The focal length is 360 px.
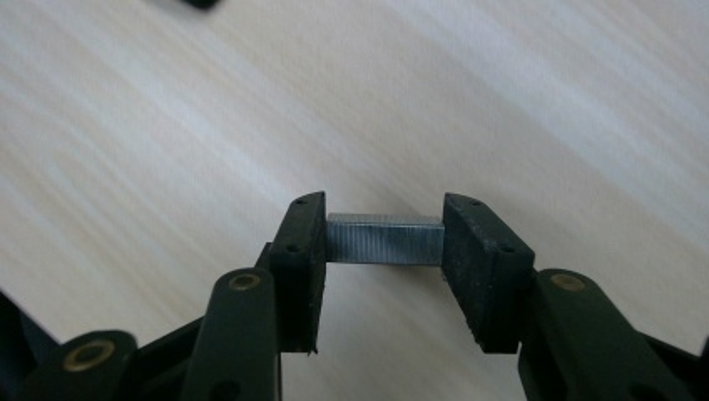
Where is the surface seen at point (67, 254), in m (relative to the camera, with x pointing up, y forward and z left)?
(-0.024, 0.157, 0.125)

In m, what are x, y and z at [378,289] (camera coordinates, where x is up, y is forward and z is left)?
(-0.034, 0.137, -0.009)

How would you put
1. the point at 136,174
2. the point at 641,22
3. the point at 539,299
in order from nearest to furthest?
the point at 539,299
the point at 641,22
the point at 136,174

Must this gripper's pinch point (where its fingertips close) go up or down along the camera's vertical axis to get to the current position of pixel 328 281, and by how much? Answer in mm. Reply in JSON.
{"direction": "down", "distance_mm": 25}

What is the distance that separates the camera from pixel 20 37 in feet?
0.495

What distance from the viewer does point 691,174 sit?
0.117 meters

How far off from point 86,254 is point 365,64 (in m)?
0.142

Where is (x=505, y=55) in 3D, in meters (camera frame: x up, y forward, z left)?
(0.049, 0.123, -0.052)

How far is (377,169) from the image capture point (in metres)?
0.133

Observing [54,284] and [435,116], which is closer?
[435,116]

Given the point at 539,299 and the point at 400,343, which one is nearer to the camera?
the point at 539,299

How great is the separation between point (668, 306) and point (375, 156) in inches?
4.38

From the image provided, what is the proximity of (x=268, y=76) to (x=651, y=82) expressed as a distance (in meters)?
0.130

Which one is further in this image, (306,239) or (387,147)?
(387,147)

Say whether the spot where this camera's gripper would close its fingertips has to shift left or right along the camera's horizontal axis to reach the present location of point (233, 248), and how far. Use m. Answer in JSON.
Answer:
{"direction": "left", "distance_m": 0.057}

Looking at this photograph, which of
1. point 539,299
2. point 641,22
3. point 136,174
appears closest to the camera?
point 539,299

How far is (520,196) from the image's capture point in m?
0.126

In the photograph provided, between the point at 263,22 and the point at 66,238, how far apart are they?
0.125 metres

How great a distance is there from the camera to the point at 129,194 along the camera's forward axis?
5.89 inches

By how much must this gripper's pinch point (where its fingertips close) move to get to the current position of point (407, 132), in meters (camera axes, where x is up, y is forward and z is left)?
(0.031, 0.018, -0.010)

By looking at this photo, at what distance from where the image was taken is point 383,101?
0.130m

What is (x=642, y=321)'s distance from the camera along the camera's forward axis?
0.123 metres

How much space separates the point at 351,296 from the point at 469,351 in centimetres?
4.7

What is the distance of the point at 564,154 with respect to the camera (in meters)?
0.122

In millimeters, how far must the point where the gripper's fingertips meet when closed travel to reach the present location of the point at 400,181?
25

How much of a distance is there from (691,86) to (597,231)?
0.054m

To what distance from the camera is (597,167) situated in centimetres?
12.1
